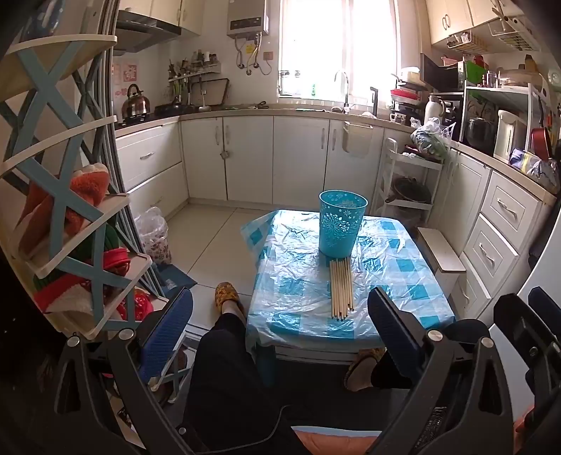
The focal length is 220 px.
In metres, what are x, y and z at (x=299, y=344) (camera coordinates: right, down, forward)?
(0.037, 0.229, 0.382)

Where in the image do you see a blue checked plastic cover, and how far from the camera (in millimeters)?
(397, 281), 512 millimeters

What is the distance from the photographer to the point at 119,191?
0.51 metres

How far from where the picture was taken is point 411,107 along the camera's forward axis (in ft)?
4.15

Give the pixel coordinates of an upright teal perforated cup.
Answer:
(341, 223)

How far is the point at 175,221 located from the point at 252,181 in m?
0.67

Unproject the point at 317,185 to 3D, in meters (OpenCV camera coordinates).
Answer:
(0.265, -0.300, 1.513)

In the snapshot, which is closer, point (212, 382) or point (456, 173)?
point (212, 382)

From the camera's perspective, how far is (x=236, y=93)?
169.8 centimetres

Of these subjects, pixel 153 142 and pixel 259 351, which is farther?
pixel 153 142

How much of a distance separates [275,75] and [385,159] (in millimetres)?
1202

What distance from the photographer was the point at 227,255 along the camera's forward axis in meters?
1.26

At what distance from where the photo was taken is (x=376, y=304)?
10.0 centimetres

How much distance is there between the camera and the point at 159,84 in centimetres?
155.1

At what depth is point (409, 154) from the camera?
1.04 meters

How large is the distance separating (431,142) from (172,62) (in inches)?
90.29

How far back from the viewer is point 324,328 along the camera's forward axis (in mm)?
397

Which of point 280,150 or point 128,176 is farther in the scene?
point 280,150

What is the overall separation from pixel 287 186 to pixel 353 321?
125.0cm
